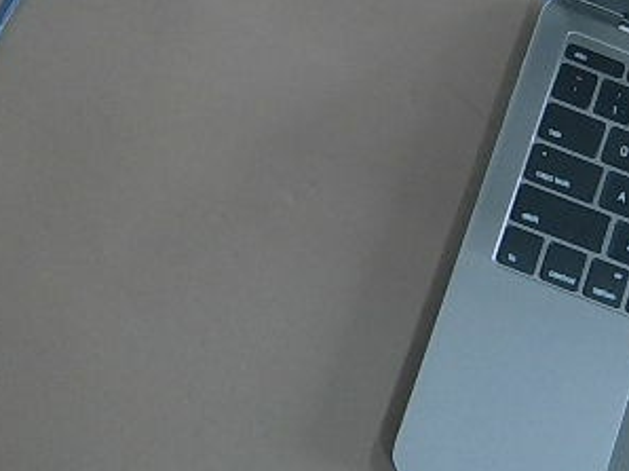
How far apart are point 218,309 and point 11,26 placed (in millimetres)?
145

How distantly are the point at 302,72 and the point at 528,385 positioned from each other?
6.27 inches

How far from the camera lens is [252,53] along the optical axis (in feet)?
1.346

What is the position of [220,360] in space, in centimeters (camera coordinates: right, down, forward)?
(-3.8, 5.0, 40.0)

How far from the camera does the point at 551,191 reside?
1.374 ft

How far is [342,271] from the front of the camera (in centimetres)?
40.8

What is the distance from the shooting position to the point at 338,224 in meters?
0.410

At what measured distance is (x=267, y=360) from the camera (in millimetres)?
402

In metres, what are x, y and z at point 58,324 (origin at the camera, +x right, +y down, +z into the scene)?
(-0.102, 0.035, 0.393)

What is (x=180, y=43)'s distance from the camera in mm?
407

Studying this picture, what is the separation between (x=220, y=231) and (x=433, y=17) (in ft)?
0.429

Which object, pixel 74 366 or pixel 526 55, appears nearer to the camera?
pixel 74 366

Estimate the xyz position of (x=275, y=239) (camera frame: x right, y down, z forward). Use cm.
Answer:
(-1.6, 0.2, 40.6)

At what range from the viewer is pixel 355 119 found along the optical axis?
41.4 cm

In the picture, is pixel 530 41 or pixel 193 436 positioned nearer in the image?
pixel 193 436

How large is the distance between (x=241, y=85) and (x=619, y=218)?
17.0 cm

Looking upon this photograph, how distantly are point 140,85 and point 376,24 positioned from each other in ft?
0.343

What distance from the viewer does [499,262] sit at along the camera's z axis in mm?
414

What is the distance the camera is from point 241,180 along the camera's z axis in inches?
15.98

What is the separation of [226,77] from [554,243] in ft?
0.506
